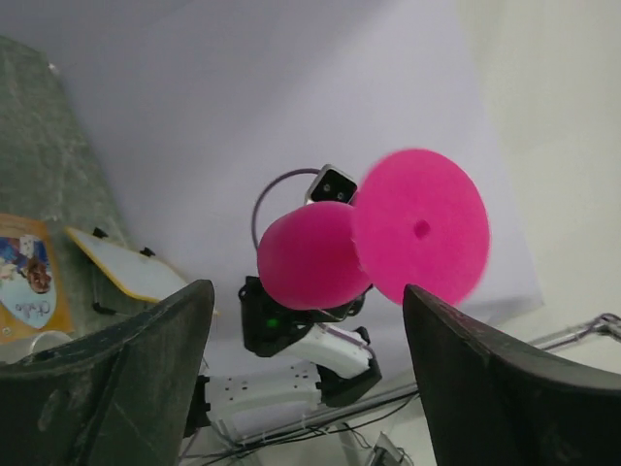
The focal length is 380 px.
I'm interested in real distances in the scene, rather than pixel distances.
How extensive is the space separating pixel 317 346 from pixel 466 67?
68.4cm

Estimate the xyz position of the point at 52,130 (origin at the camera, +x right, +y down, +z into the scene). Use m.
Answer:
(-0.532, -0.217, 0.778)

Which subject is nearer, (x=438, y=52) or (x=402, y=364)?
(x=438, y=52)

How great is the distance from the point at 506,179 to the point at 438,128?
198 mm

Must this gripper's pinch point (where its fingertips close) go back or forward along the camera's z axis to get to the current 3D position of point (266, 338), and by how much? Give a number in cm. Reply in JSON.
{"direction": "forward", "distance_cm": 30.4}

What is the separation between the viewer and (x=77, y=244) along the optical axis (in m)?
0.650

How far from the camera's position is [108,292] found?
2.408 ft

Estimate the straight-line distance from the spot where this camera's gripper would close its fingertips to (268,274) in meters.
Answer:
0.146

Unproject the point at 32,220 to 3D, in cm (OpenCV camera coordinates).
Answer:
(-46.8, -2.5, 63.4)

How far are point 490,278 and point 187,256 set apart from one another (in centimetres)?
73.5

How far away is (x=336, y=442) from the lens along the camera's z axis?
0.924m

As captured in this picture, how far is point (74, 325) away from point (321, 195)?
498 mm

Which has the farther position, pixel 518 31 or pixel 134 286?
pixel 518 31

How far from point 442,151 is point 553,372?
0.860 m

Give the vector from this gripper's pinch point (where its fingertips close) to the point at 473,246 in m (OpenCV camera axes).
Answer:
(0.075, -0.014, 0.027)

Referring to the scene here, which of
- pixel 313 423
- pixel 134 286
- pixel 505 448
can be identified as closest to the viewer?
pixel 505 448

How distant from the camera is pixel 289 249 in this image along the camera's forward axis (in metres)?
0.262

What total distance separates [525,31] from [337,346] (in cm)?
80.0

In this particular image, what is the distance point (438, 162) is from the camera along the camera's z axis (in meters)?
0.174

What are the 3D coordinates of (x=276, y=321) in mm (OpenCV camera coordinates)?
(-40, 102, 452)

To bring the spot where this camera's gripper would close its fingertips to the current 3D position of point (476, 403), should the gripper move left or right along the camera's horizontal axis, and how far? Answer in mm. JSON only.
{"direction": "right", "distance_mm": 32}

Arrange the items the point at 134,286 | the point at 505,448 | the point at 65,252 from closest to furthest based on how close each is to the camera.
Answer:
the point at 505,448 → the point at 134,286 → the point at 65,252

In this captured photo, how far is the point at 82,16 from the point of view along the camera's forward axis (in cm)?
76.8

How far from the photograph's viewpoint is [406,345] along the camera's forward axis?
0.943m

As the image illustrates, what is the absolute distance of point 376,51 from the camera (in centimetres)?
82.8

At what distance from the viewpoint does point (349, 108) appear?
2.782ft

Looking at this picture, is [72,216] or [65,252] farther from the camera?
[72,216]
